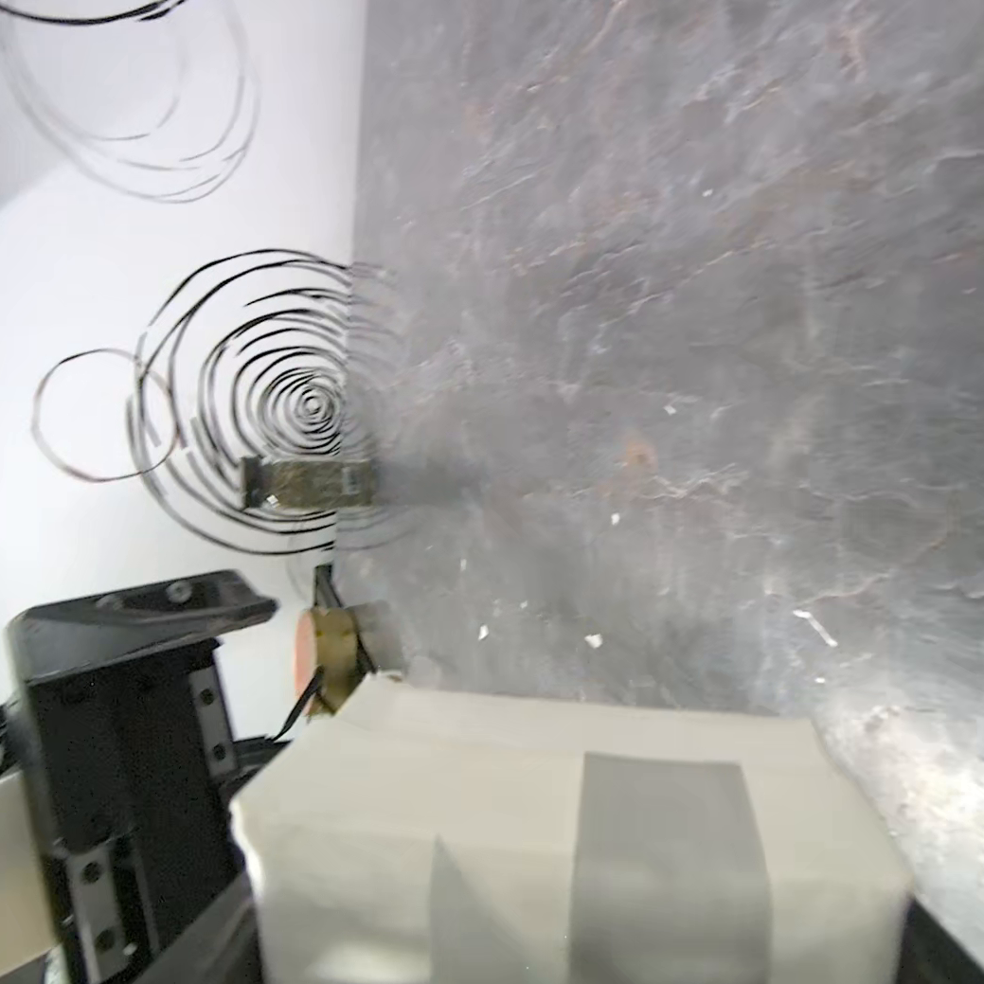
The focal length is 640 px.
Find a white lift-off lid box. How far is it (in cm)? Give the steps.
Position in the image: (687, 868)
Opposite edges: (242, 846), (905, 913)
Span in the image = √((905 − 242)² + (913 − 846)²) = 666 px
Actual span ≈ 7.0 cm
Depth = focal length × actual span / span in the image = 640 × 7.0 / 666 = 6.7 cm
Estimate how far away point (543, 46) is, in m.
0.316
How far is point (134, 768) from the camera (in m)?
0.205
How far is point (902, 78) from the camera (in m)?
0.166
